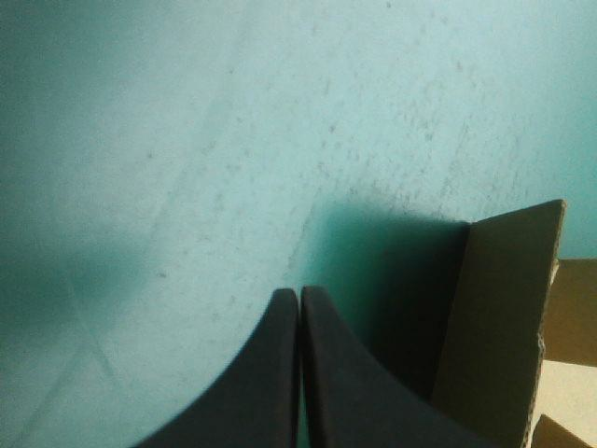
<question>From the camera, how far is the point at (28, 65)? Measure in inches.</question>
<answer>About 6.7 in.</answer>
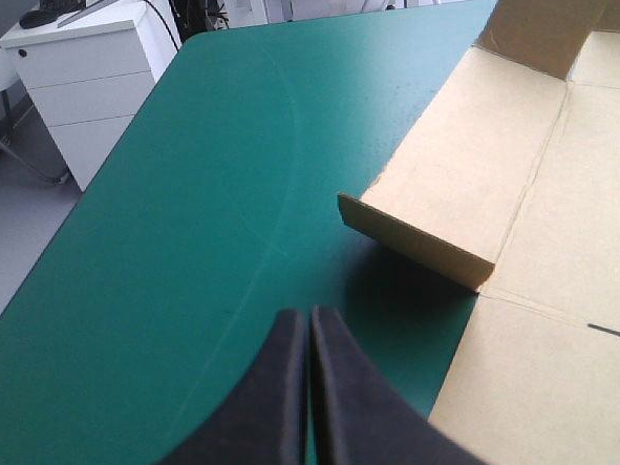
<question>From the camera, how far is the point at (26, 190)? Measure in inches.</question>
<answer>About 80.8 in.</answer>
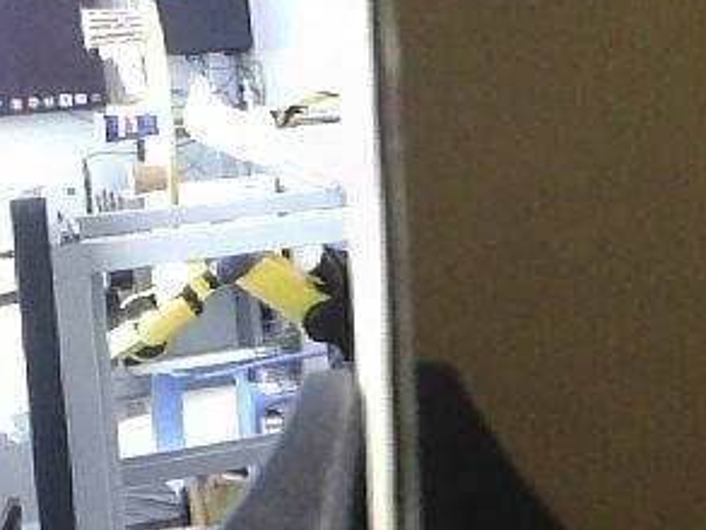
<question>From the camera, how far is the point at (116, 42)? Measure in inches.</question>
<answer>About 194.1 in.</answer>
